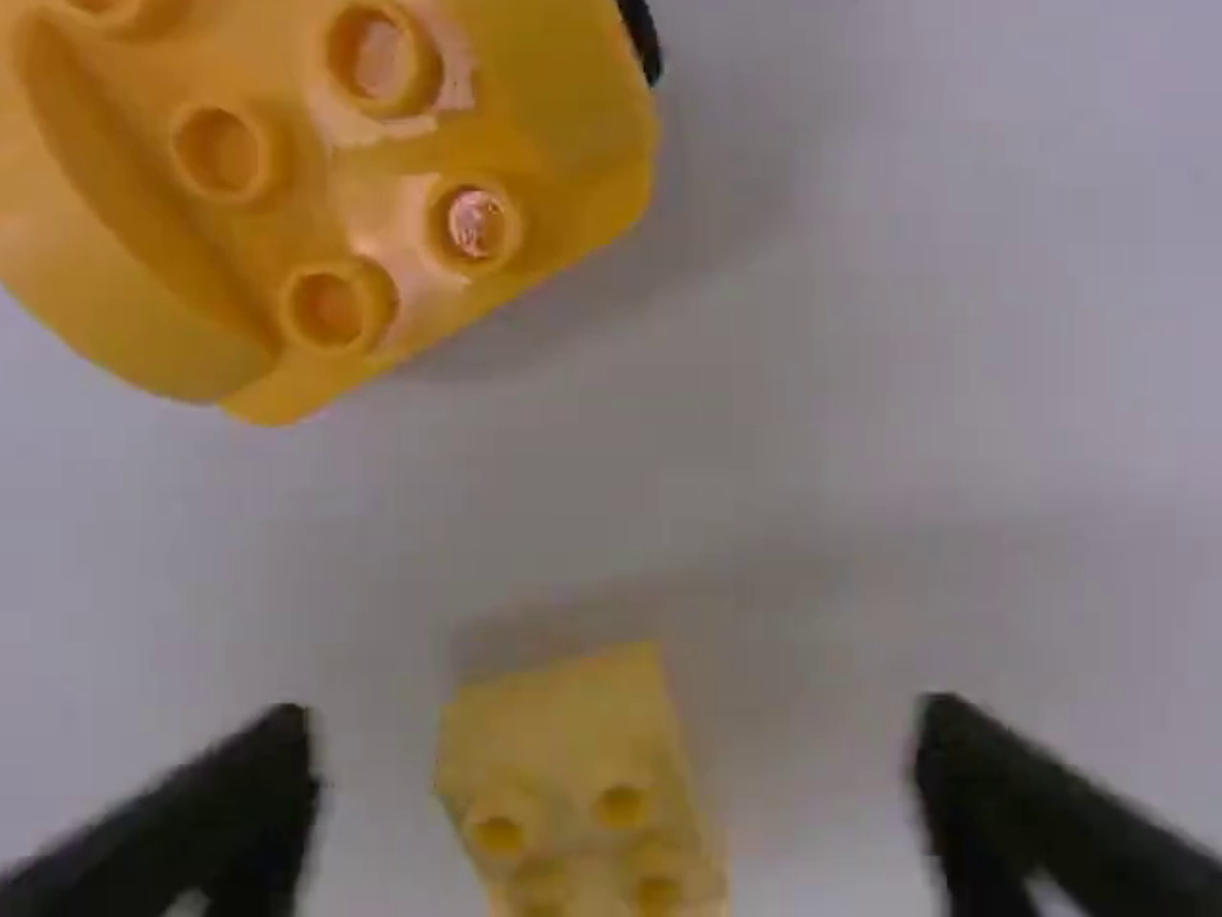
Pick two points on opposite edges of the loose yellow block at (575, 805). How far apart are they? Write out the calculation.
Physical span ≈ 3.0 cm
Endpoints: (458, 836), (690, 776)
Apparent span = √((690 - 458)² + (836 - 776)²) = 240 px
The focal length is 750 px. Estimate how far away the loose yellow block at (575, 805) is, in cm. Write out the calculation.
Depth = focal length × physical span / apparent span = 750 × 3.0 / 240 = 9.4 cm
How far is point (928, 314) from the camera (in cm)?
9.4
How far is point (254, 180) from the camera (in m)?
0.07
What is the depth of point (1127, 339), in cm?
9.5
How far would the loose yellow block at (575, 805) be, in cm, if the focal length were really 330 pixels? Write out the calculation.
Depth = focal length × physical span / apparent span = 330 × 3.0 / 240 = 4.1 cm
